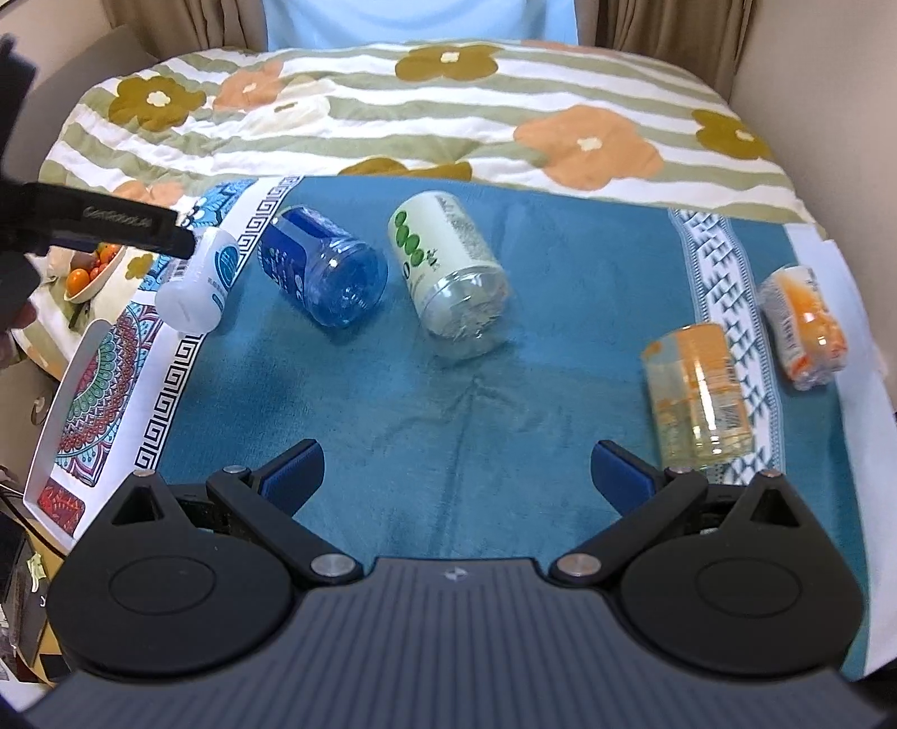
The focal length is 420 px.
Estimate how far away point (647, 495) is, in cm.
9.1
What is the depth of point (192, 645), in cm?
3.4
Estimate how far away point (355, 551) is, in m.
0.225
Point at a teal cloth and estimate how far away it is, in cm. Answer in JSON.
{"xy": [460, 403], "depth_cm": 27.1}
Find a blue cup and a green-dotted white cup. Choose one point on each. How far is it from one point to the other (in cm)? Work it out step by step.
Blue cup: at (326, 276), depth ≈ 26.4 cm
Green-dotted white cup: at (448, 276), depth ≈ 24.6 cm
Offset across the image ≈ 8.1 cm
Depth offset = 26.4 - 24.6 = 1.8 cm
Distance = √(offset across the image² + depth offset²) = √(8.1² + 1.8²) = 8.3 cm
